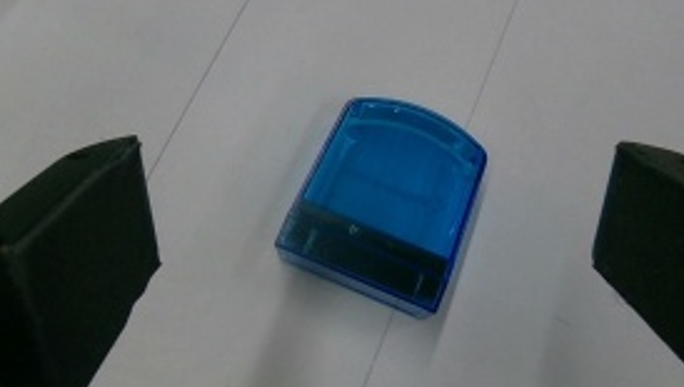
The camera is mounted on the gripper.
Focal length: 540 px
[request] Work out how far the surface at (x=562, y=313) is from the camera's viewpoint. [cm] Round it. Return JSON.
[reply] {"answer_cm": 17}
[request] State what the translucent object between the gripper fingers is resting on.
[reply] It is resting on a pale, flat surface with thin dark lines.
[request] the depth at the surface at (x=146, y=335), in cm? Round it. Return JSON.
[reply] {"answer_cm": 17}
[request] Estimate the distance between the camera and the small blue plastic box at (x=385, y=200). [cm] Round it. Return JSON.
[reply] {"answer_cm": 16}
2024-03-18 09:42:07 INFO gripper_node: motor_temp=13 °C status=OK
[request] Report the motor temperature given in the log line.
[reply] The motor temperature is 13 °C.
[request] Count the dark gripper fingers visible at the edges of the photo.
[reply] There are two dark gripper fingers visible.
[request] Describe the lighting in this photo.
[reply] The lighting is rather dim and soft, with faint shadows.
